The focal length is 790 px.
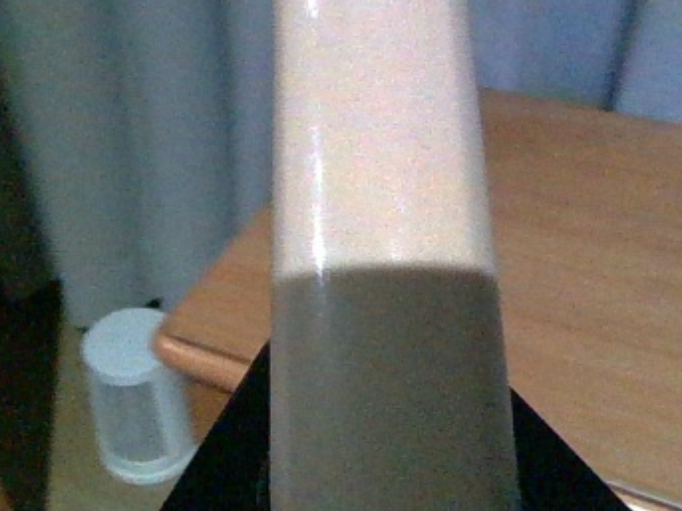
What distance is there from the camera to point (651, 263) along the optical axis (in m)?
0.524

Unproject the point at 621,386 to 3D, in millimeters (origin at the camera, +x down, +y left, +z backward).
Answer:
(70, -152, -445)

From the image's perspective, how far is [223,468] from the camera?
76 millimetres

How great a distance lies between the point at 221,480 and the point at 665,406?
1.338 ft

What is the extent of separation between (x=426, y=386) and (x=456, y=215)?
0.058 ft

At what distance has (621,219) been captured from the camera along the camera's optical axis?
562 mm

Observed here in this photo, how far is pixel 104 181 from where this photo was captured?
0.865 m

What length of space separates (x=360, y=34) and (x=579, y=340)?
0.415 meters

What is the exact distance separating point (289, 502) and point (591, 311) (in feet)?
1.464

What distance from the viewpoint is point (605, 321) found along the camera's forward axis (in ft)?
1.586

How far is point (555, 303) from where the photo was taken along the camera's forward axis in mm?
495

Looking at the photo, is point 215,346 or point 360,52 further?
point 215,346

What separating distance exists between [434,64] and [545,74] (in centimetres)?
65.7

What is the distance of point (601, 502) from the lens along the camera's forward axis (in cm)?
7.4

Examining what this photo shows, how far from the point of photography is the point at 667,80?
2.153ft

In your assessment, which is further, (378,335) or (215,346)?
(215,346)

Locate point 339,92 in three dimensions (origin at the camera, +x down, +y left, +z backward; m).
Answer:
(-0.017, 0.000, -0.083)

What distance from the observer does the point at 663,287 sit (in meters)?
0.508

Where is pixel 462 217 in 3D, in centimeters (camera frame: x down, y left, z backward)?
(-0.4, -1.2, -8.0)
